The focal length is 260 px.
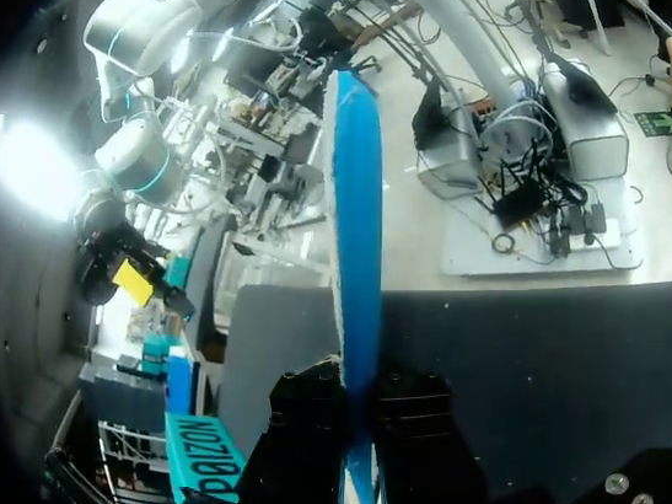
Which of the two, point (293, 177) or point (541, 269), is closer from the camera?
point (541, 269)

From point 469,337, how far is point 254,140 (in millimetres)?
2098

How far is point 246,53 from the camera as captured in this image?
148.5 cm

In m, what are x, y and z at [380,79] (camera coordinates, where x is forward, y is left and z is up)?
(2.104, -0.391, 1.690)

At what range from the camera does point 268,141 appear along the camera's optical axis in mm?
1911

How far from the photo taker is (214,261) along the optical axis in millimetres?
1166

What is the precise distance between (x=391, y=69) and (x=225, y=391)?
268.9 centimetres

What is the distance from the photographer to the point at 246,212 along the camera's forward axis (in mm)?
3351

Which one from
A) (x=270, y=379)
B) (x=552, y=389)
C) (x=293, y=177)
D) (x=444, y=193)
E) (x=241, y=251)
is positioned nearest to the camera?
(x=552, y=389)

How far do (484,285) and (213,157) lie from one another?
12.225 feet

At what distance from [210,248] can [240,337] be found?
927 millimetres

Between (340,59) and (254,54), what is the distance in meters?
0.86

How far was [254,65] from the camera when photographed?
1581mm

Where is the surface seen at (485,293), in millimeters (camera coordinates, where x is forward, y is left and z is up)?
(188, -123, -34)

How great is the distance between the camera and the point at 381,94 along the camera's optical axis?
1978 mm

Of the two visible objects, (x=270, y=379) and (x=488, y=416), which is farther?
(x=270, y=379)

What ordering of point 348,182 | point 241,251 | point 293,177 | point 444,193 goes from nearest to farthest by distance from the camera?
point 348,182
point 444,193
point 241,251
point 293,177

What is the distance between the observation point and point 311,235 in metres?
1.98

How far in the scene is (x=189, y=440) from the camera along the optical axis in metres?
0.39

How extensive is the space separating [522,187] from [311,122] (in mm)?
1692

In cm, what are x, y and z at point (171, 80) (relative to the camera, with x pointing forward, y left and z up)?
(386.4, 368.5, 371.0)

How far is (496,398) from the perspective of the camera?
0.14 metres

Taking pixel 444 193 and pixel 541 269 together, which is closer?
pixel 541 269
